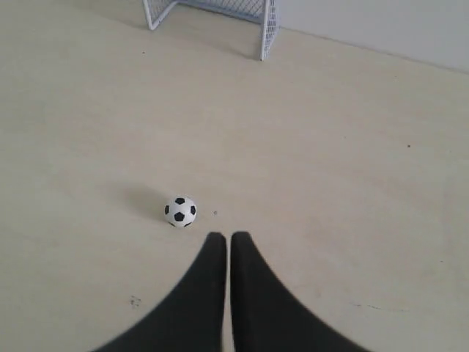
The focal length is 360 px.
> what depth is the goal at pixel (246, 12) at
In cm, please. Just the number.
60.9
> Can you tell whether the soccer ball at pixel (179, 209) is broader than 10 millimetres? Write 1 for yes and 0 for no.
1
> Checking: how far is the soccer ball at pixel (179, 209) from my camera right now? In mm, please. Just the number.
390
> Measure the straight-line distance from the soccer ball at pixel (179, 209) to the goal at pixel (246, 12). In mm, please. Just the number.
381
